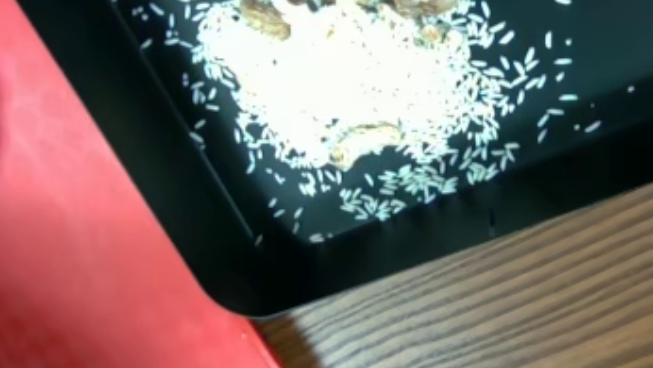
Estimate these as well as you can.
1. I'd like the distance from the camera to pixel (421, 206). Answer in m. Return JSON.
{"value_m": 0.278}
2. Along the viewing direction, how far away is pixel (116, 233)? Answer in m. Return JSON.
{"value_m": 0.327}
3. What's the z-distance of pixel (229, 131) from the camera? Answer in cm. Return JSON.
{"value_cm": 28.8}
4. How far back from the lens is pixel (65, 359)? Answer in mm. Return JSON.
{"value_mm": 373}
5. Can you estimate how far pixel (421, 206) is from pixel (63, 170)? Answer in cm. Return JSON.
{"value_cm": 17.9}
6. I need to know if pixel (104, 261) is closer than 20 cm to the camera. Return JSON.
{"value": false}
